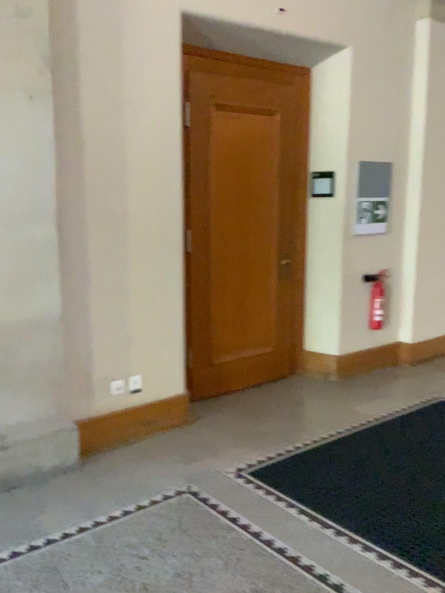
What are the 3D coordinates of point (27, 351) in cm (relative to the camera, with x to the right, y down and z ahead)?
(-104, 29, 320)

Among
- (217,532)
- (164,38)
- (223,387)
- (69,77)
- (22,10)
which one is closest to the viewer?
(217,532)

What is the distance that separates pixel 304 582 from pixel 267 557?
210mm

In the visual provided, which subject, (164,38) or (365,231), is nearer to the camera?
(164,38)

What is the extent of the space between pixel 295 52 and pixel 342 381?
103 inches

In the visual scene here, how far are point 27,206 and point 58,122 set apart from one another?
1.67 ft

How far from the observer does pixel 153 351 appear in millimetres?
3826

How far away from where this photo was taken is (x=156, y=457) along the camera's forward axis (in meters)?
3.51

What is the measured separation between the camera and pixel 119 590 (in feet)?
7.67

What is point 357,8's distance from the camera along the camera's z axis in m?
4.53

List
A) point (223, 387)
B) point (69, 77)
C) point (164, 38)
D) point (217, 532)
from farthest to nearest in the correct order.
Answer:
point (223, 387), point (164, 38), point (69, 77), point (217, 532)

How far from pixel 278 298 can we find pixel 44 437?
2.28 metres

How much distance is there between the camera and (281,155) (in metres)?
4.70

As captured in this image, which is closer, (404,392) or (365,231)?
(404,392)

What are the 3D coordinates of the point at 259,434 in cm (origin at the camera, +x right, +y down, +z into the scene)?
(24, 89, 384)

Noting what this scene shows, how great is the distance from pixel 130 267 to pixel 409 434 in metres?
2.07

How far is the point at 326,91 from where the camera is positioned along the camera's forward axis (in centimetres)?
474

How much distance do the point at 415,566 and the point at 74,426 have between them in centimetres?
195

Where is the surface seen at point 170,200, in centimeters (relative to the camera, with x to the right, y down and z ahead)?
(-33, -60, 373)

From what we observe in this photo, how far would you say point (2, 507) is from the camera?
117 inches

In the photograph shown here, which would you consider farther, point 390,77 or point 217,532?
point 390,77

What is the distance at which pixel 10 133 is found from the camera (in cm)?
298

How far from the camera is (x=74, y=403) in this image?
3.49 metres
